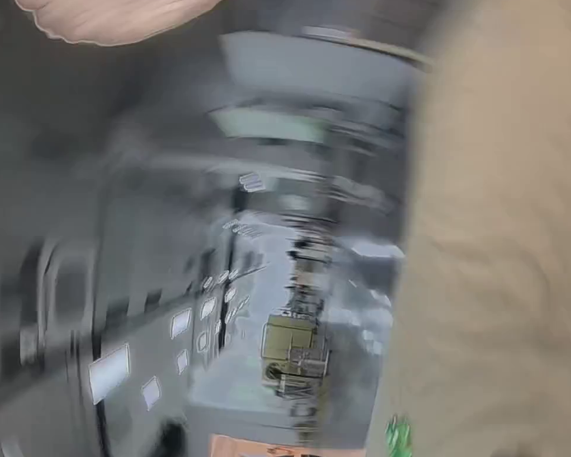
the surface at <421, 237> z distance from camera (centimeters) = 91.6
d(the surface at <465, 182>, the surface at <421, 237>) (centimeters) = 28.4
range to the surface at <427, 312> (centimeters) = 78.3
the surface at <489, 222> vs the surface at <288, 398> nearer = surface at <489, 222>
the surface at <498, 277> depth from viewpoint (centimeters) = 48.5
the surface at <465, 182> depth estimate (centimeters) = 66.4
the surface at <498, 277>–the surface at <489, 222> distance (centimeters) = 11.2
